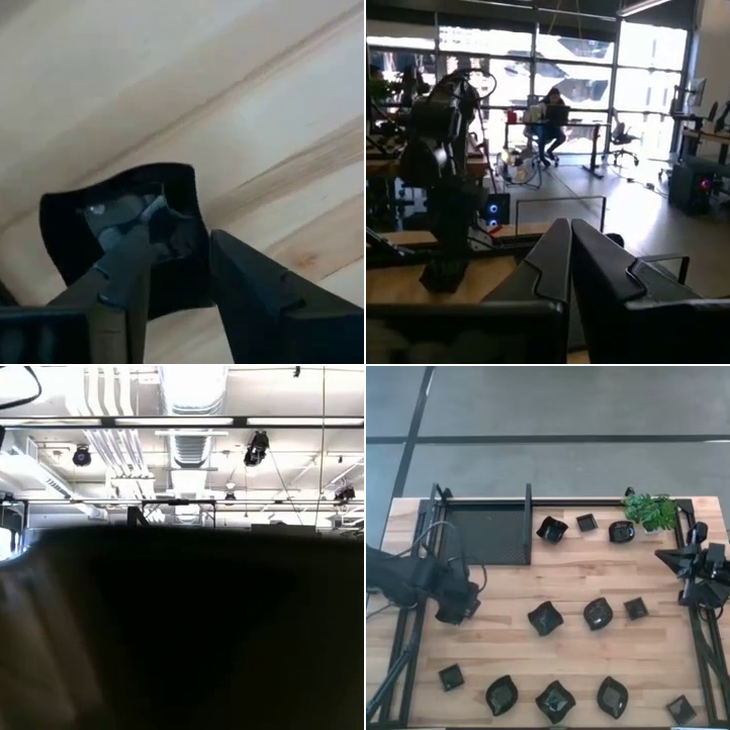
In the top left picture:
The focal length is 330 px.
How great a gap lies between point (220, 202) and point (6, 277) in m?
0.151

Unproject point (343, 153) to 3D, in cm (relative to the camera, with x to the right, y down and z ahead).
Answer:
(9.8, -1.7, 20.8)

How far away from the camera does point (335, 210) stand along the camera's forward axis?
0.706 ft

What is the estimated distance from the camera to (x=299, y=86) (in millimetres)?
198

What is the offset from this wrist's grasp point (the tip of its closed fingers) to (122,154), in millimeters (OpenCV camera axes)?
(-38, -37, 89)

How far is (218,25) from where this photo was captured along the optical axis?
0.617 ft

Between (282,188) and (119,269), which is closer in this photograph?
(119,269)

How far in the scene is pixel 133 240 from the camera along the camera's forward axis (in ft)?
0.304

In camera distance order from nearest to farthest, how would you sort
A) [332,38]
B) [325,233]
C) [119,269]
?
[119,269] → [332,38] → [325,233]

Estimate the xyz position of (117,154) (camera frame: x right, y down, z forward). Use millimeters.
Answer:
(-40, -17, 199)

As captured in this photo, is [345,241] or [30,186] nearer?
[30,186]

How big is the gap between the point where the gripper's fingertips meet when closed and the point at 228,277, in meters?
0.026

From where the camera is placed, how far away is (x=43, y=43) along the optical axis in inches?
7.21

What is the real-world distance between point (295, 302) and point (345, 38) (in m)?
0.182

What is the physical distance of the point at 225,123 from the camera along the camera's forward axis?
199 millimetres

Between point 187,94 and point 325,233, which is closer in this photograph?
point 187,94

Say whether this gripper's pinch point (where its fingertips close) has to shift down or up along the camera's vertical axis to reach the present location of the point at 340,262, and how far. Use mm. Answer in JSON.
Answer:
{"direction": "down", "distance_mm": 33}

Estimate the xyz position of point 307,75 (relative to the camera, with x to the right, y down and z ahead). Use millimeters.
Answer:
(72, -62, 197)

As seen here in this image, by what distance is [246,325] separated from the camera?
0.077 meters

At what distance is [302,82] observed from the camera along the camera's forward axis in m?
0.198

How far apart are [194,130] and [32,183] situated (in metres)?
0.106

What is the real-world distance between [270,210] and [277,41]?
0.329ft

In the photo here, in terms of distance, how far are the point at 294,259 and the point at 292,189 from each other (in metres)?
0.047

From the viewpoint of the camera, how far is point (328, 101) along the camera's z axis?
0.659ft

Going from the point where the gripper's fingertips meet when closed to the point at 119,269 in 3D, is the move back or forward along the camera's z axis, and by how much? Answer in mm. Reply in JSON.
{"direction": "back", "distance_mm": 37}

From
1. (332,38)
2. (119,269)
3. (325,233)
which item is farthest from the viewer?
(325,233)

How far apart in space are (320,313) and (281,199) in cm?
15.8
